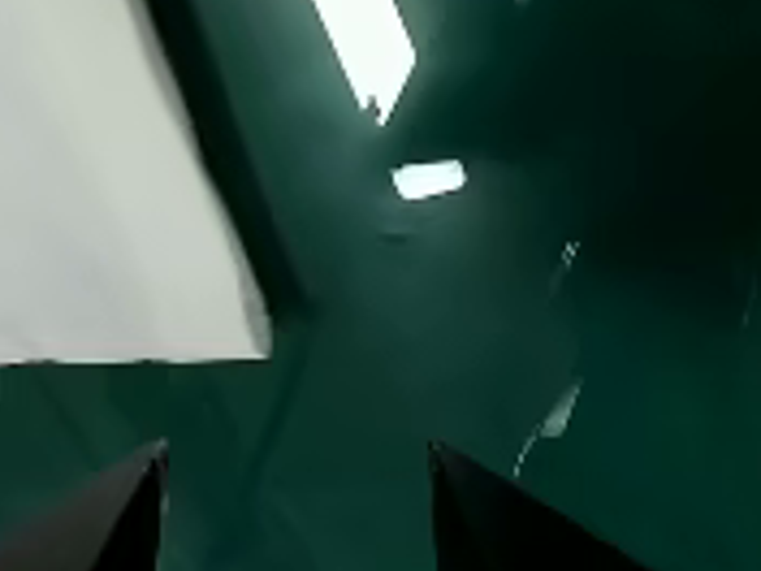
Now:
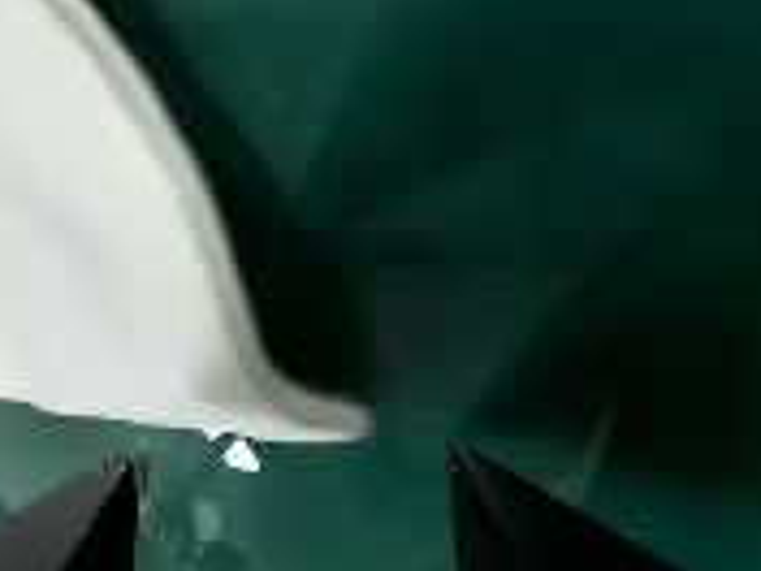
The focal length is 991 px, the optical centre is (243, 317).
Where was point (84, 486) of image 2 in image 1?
on the gripper
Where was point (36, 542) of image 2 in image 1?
on the gripper
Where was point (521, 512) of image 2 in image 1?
on the gripper
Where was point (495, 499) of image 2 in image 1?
on the gripper
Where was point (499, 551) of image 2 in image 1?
on the gripper
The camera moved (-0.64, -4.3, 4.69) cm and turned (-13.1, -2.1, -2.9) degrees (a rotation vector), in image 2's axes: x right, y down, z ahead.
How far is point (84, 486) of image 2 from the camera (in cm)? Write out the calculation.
In image 1: it moves with the camera, so can't triangulate
Depth ≈ 17.3 cm
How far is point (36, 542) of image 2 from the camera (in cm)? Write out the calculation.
In image 1: it moves with the camera, so can't triangulate
Depth ≈ 15.0 cm
